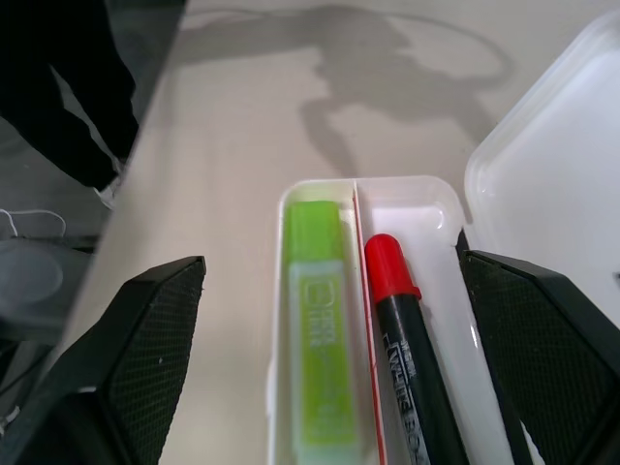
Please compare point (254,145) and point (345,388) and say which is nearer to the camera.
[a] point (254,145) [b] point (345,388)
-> b
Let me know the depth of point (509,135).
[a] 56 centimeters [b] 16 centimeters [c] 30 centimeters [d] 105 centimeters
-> b
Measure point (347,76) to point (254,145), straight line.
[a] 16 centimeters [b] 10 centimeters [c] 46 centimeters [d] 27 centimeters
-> b
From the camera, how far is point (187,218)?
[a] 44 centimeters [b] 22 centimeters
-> b
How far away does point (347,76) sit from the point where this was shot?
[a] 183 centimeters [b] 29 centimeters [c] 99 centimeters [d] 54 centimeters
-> b
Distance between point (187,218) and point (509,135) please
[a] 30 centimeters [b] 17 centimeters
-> b
